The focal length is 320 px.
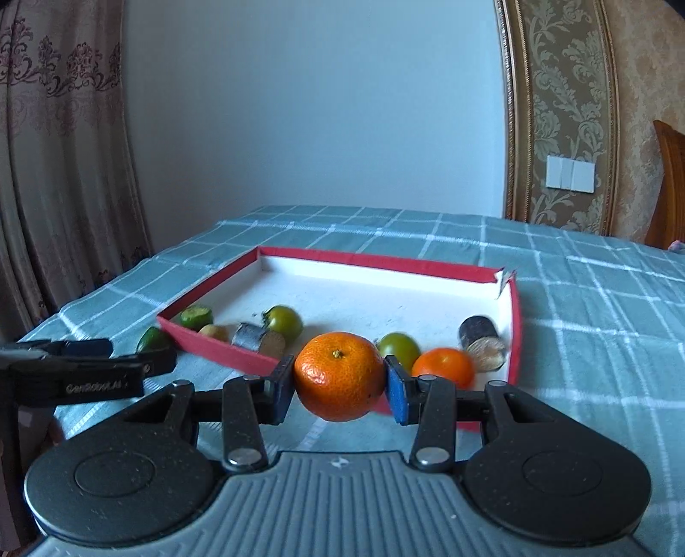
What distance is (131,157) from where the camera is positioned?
925 millimetres

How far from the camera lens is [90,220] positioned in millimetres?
805

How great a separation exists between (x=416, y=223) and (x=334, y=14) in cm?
67.2

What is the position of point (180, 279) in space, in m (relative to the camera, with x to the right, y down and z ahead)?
(-0.233, -0.010, 0.432)

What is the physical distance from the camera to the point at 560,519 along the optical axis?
3.2cm

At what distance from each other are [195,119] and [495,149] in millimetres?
916

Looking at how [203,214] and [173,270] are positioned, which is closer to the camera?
[173,270]

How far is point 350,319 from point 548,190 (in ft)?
2.477

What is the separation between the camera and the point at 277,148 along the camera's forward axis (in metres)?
0.878

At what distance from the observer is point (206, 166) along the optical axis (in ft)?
3.065

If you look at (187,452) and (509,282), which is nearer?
(187,452)

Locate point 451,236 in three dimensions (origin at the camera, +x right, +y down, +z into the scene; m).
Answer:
(0.189, -0.085, 0.517)

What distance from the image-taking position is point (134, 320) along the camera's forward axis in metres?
0.336

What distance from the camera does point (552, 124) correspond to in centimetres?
63.6

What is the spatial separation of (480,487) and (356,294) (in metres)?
0.310

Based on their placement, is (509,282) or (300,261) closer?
(509,282)

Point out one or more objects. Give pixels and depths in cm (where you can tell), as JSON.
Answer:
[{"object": "mandarin", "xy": [338, 375], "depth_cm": 11.3}, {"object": "green fruit", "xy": [400, 349]}]

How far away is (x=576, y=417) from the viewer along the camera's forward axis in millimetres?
171
